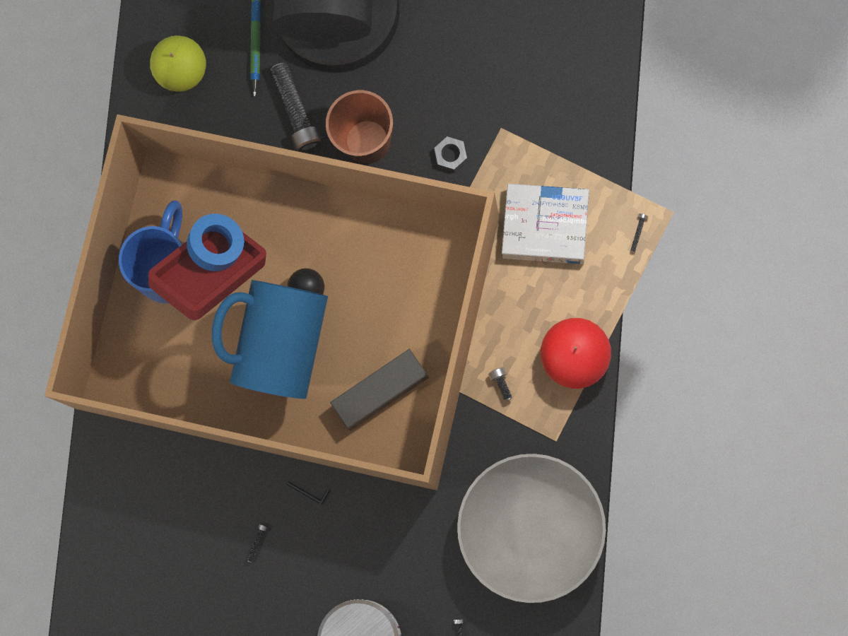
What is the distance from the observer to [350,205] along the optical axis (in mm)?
2011

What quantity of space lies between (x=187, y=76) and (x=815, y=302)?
1.01 meters

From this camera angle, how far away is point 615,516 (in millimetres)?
2551

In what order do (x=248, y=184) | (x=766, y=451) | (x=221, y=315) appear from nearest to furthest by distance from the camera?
(x=221, y=315) → (x=248, y=184) → (x=766, y=451)

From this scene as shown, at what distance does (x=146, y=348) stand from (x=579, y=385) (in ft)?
1.54

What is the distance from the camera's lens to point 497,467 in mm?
1916

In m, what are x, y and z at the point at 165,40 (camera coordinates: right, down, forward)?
(-0.280, -0.300, 2.012)

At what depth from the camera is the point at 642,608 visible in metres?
2.53

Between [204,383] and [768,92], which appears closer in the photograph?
[204,383]

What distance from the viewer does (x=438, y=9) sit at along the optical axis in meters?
2.04

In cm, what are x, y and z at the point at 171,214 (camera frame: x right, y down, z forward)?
(-26.5, -10.9, 195.6)

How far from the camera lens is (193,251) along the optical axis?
1.90 metres

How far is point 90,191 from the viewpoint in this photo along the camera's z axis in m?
2.68

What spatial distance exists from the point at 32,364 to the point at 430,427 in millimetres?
887

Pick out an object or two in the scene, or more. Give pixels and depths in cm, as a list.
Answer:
- mug [273,338]: 188.3 cm
- bolt [501,381]: 195.8 cm

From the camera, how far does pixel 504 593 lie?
6.217 ft

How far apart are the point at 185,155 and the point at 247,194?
0.08 metres

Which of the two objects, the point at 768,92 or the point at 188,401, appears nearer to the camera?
the point at 188,401
